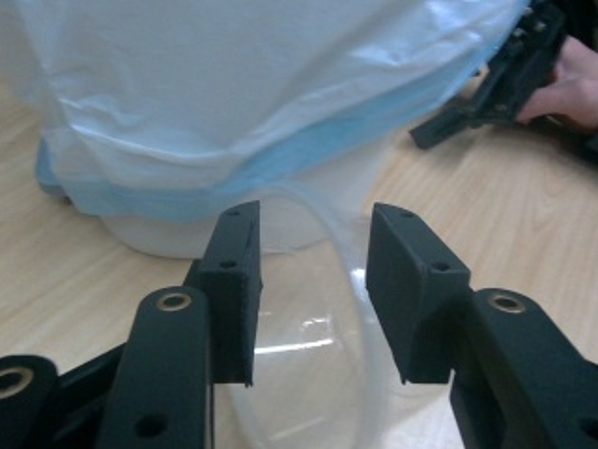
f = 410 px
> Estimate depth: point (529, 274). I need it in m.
0.277m.
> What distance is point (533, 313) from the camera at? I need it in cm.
7.1cm.
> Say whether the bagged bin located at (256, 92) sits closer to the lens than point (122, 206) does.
Yes.
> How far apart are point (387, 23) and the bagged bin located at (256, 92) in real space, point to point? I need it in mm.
45mm.
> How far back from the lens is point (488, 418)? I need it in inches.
2.7in.
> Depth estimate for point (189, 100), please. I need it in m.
0.129m.
